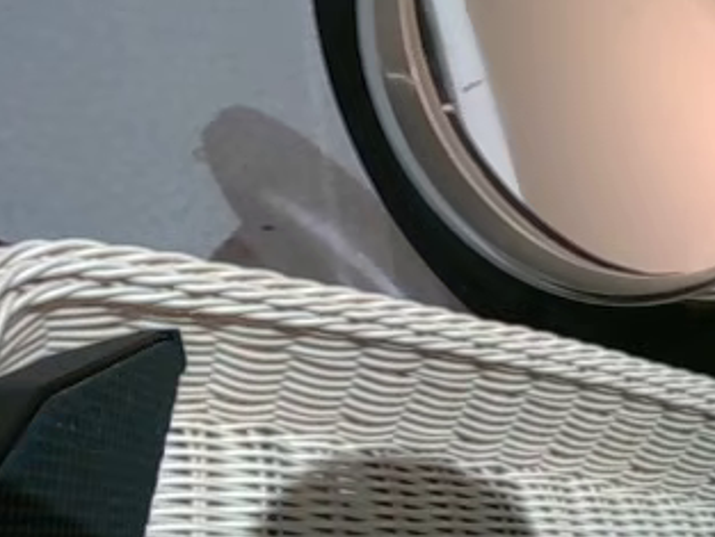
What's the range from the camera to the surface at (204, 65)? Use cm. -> ~91.8 cm.
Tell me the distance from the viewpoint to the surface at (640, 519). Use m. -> ~0.383 m.
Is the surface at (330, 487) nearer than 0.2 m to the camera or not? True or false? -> False.
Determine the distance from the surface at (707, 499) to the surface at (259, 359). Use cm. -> ~24.3 cm.
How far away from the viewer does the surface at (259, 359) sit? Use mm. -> ~298 mm.
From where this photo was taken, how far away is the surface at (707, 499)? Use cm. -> ~41.2 cm.
